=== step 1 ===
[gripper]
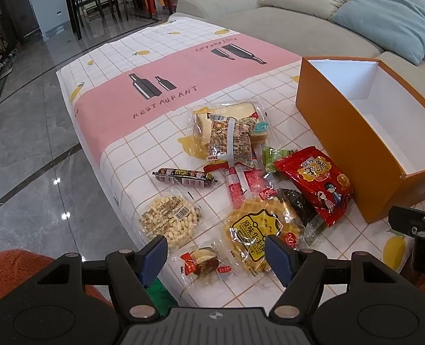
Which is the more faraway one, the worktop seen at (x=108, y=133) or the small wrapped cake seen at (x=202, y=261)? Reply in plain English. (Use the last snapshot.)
Of the worktop seen at (x=108, y=133) and the small wrapped cake seen at (x=202, y=261), the one with the larger depth is the worktop.
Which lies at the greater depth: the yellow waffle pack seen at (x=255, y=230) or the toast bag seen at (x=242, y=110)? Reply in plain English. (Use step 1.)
Between the toast bag seen at (x=242, y=110) and the yellow waffle pack seen at (x=255, y=230), the one that lies farther from the camera is the toast bag.
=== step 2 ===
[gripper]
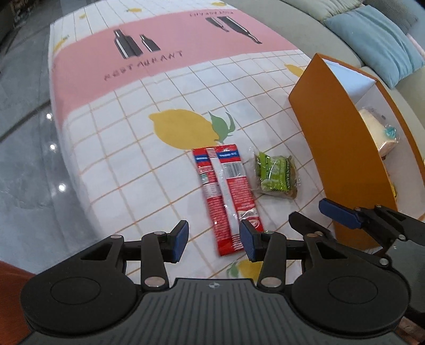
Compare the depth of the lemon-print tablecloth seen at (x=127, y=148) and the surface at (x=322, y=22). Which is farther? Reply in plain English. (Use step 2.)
Of the lemon-print tablecloth seen at (x=127, y=148) and the surface at (x=322, y=22), the one farther from the camera is the surface at (x=322, y=22).
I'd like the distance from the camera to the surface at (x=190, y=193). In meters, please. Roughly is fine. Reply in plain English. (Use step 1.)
In camera coordinates, the surface at (x=190, y=193) has a depth of 0.37m.
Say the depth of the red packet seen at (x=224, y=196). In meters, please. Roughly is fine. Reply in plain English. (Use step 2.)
The camera's distance to the red packet seen at (x=224, y=196) comes out to 0.23m.
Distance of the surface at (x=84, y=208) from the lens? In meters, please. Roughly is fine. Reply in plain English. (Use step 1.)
Relative to the camera, the surface at (x=84, y=208) sits at a depth of 0.86m.
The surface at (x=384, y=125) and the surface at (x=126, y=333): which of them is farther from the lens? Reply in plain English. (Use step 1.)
When the surface at (x=384, y=125) and the surface at (x=126, y=333) are compared by camera distance, the farther is the surface at (x=384, y=125).
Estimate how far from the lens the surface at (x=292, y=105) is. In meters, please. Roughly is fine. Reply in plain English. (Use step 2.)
The z-distance from the camera to the surface at (x=292, y=105) is 0.33m.
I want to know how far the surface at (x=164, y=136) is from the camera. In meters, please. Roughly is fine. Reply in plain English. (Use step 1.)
The range from the camera to the surface at (x=164, y=136) is 0.45m.
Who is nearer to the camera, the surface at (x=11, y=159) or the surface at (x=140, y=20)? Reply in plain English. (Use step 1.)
When the surface at (x=11, y=159) and the surface at (x=140, y=20) are compared by distance to the camera, the closer is the surface at (x=11, y=159).
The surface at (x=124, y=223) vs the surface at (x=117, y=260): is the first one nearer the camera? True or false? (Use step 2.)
false
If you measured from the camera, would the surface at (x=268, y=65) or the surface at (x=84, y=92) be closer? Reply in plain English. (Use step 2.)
Measured from the camera, the closer of the surface at (x=268, y=65) and the surface at (x=84, y=92) is the surface at (x=84, y=92).
